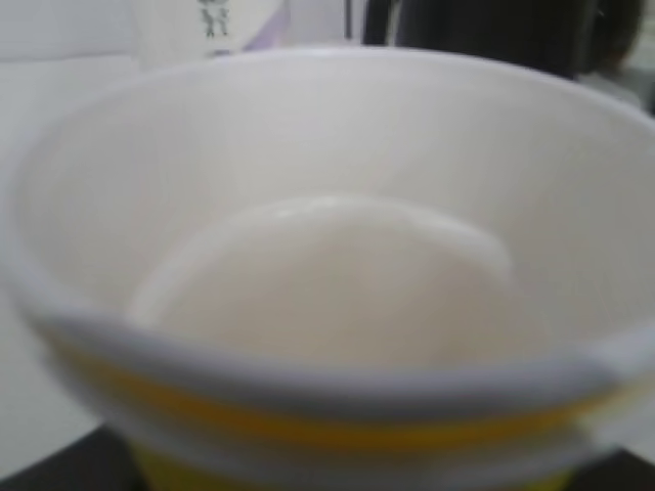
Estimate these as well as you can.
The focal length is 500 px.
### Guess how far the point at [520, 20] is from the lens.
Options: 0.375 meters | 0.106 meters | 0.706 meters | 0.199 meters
0.199 meters

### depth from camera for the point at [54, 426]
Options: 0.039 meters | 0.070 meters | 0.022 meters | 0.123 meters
0.123 meters

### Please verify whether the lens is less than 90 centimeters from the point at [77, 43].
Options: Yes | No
Yes

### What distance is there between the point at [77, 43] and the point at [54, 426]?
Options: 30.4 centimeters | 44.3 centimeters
30.4 centimeters

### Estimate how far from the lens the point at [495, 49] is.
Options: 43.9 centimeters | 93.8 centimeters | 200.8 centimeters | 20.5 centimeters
20.5 centimeters

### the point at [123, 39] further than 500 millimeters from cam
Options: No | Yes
No

